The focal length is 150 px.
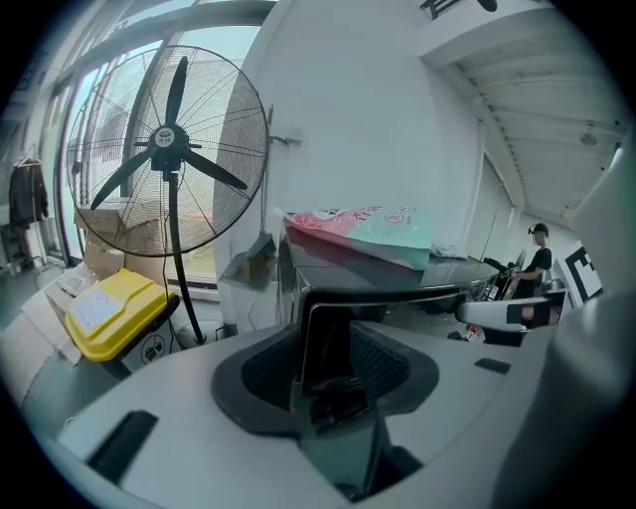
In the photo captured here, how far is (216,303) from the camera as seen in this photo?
42.87 inches

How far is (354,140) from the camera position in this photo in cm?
73.6

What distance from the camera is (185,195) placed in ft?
1.51

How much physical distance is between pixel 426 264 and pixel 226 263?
2.956 feet

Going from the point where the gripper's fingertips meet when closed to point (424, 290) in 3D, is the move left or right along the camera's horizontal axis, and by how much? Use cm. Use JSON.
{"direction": "right", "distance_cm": 8.6}

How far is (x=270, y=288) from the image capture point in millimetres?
686

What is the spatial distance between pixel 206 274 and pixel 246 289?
86.7 cm

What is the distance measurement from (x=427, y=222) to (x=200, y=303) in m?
1.50

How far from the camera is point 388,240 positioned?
0.529ft

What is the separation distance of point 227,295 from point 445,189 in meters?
1.92

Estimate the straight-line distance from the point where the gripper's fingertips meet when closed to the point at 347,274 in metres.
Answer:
0.04

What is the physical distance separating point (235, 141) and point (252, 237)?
1.509ft

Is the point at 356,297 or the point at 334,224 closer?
the point at 356,297

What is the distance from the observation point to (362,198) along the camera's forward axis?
87.5 cm

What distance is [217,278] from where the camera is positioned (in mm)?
783

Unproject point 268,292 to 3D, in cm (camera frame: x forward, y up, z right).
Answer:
(68.9, -19.7, -24.0)

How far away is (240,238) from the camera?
0.74 meters

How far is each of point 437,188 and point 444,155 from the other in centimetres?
31.4

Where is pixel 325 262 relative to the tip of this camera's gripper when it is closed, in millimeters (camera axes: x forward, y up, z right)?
(25, 43, -2)

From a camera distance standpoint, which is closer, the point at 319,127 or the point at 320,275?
the point at 320,275

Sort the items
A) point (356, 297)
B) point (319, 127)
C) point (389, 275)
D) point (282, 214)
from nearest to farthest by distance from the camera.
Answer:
1. point (356, 297)
2. point (389, 275)
3. point (282, 214)
4. point (319, 127)

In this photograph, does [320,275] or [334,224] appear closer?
[320,275]

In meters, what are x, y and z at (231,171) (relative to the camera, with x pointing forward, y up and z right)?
(0.512, 0.325, -0.353)

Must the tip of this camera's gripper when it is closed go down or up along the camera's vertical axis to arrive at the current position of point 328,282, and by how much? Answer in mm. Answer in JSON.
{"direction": "up", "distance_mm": 31}

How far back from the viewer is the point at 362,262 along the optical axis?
0.477 feet

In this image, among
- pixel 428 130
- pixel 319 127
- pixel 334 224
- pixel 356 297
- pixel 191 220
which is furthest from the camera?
pixel 428 130

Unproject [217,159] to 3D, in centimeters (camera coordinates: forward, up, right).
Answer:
(47.4, 36.8, -40.4)
